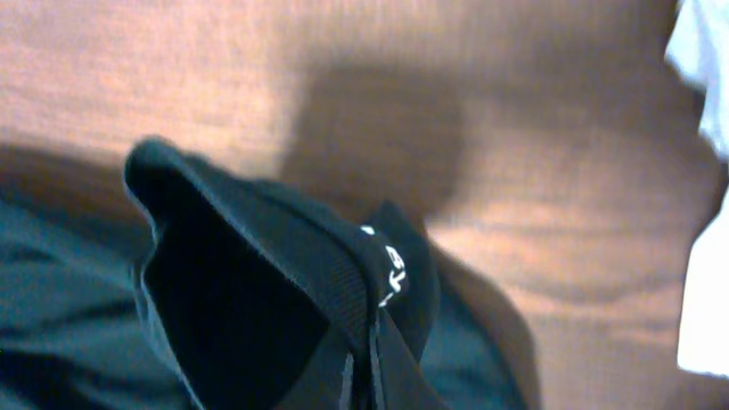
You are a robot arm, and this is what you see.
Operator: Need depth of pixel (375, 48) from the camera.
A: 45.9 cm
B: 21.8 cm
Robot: B
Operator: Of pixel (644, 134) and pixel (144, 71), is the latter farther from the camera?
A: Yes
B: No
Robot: A
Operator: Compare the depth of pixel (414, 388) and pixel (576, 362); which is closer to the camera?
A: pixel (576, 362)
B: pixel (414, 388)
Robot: B
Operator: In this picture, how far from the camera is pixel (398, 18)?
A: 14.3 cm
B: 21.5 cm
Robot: B
